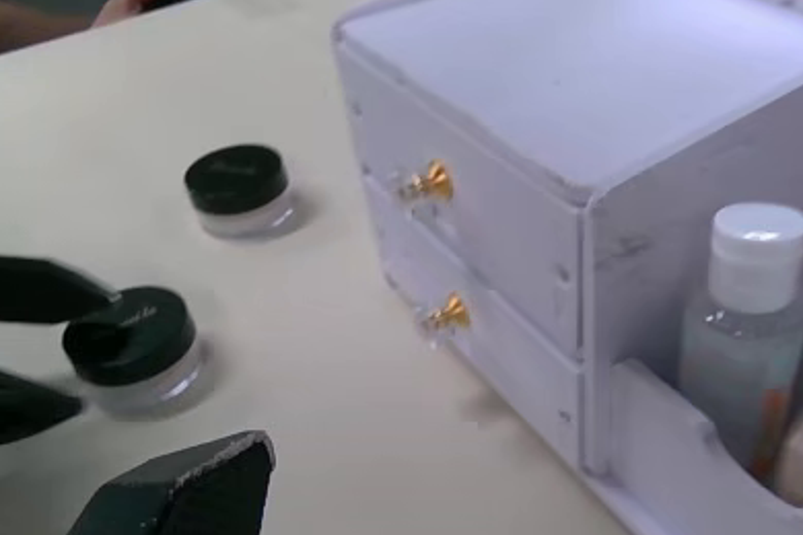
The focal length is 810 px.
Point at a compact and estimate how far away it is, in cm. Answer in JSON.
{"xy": [136, 352], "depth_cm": 31.8}
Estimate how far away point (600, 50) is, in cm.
25.6
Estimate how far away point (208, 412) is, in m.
0.325
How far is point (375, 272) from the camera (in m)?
0.384
